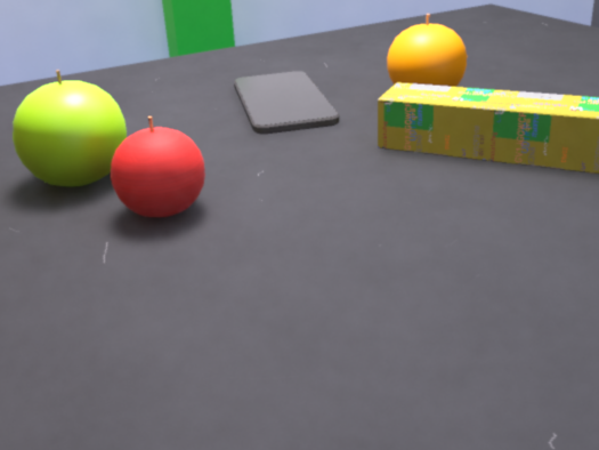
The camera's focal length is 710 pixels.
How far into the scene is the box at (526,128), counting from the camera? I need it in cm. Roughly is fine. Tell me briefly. Roughly 51 cm.
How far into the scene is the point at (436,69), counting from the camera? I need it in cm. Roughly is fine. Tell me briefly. Roughly 62 cm.
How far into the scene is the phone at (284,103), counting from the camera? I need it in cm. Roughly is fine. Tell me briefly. Roughly 65 cm.
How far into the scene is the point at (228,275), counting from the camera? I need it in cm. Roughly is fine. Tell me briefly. Roughly 40 cm.
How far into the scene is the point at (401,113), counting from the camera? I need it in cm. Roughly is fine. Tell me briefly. Roughly 54 cm.
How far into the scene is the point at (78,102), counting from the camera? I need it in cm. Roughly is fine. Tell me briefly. Roughly 49 cm.
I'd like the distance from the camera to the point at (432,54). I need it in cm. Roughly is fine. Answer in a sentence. It's 62 cm away.
